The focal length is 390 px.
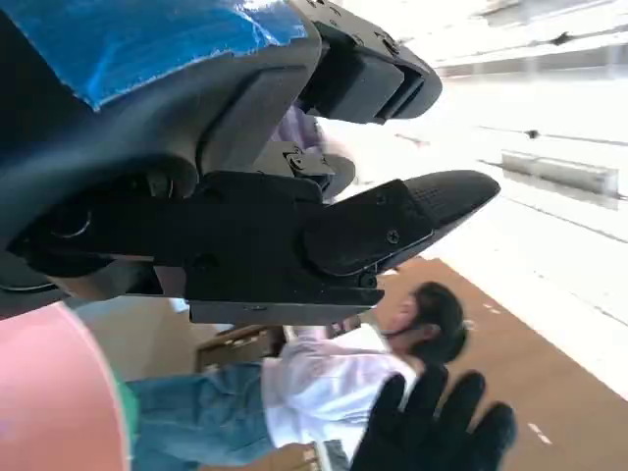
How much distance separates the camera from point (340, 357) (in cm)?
83.7

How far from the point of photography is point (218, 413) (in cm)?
83.0

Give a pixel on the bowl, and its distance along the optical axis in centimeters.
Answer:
(49,393), 28.9 centimeters

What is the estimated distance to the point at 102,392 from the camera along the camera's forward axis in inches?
11.91

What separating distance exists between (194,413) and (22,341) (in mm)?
634

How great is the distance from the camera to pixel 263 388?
0.859 metres

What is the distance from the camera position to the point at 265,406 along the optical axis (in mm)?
837

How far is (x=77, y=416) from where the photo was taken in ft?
0.970

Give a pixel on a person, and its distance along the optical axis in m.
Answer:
(324, 388), 0.800 m

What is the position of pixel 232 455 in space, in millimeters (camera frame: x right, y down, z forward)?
(-174, 471, 826)

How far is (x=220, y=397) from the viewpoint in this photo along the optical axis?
85.0cm

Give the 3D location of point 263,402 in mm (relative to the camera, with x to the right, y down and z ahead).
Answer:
(-108, 362, 843)

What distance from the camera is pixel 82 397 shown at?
0.298 m
